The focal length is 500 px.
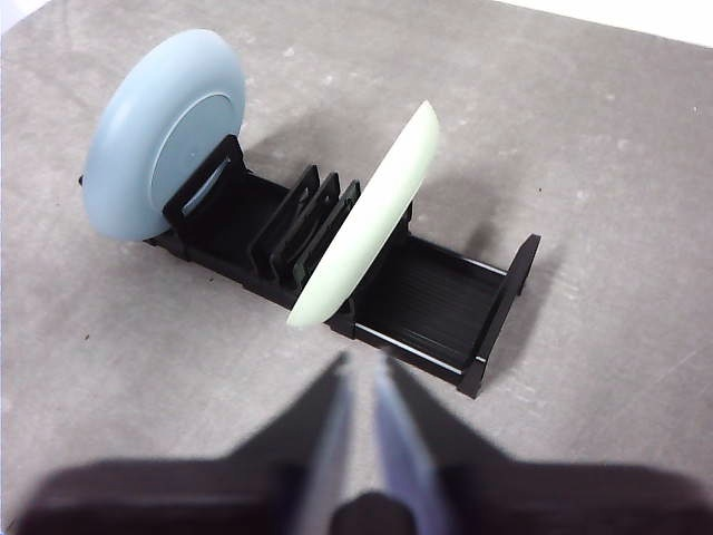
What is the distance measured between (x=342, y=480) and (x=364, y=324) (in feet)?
0.410

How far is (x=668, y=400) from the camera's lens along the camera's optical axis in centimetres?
39.5

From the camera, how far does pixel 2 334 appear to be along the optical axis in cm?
47.9

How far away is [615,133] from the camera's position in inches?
21.33

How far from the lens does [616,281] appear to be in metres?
0.453

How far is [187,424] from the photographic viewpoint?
42.1 centimetres

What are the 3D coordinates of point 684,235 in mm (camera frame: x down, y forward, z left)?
(-28, 470, -297)

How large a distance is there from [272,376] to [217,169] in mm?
211

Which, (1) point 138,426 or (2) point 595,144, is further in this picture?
(2) point 595,144

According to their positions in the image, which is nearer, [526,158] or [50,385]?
[50,385]

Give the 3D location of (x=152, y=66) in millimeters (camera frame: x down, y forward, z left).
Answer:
(-138, 349, 147)

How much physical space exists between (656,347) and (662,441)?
7.8 cm

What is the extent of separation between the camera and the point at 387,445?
0.113m

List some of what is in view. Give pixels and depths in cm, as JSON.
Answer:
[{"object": "green plate", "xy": [373, 213], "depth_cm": 29.3}, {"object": "rack", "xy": [445, 313], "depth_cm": 44.7}, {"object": "blue plate", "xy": [157, 134], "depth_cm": 36.8}]

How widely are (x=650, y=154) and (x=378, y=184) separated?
0.376 meters

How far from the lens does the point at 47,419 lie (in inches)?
17.00

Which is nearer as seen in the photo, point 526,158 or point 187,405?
point 187,405

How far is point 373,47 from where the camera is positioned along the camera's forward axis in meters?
0.656
